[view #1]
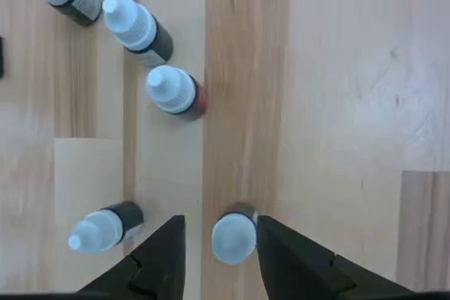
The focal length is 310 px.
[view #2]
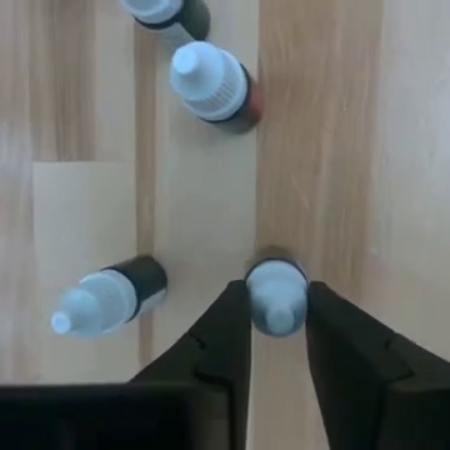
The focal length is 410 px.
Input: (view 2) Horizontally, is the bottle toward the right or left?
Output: left
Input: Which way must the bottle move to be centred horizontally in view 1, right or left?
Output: right
